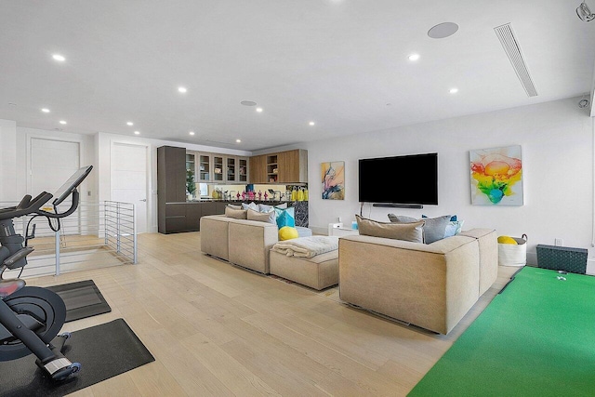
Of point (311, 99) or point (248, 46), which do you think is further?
point (311, 99)

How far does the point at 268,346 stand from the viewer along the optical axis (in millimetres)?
2016

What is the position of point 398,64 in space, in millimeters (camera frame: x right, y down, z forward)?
(1093, -1451, 3064)

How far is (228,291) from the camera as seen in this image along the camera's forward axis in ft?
10.2

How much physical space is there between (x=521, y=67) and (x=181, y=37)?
3.56 meters

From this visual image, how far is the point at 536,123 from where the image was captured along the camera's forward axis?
4.36 m

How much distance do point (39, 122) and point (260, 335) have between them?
6.44 metres

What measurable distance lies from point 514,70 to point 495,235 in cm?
189

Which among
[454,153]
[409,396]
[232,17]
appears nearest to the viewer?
[409,396]

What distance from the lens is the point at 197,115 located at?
5133 mm

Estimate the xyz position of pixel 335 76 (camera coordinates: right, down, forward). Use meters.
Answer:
(0.45, -1.46, 3.38)

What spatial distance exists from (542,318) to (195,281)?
3520 millimetres

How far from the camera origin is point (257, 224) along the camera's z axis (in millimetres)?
3824

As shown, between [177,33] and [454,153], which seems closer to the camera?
[177,33]

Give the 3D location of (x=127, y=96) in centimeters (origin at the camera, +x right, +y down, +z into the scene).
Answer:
(-244, -147, 407)

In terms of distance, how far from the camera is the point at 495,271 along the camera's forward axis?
130 inches

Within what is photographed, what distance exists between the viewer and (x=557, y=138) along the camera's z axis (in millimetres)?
4188

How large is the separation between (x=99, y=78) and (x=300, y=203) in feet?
17.2

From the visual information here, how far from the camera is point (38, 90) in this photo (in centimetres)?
382

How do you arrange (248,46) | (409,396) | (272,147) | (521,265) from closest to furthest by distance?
(409,396) < (248,46) < (521,265) < (272,147)

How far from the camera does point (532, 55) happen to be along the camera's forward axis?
113 inches

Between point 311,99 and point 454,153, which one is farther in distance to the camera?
point 454,153

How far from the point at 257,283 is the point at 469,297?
7.19ft
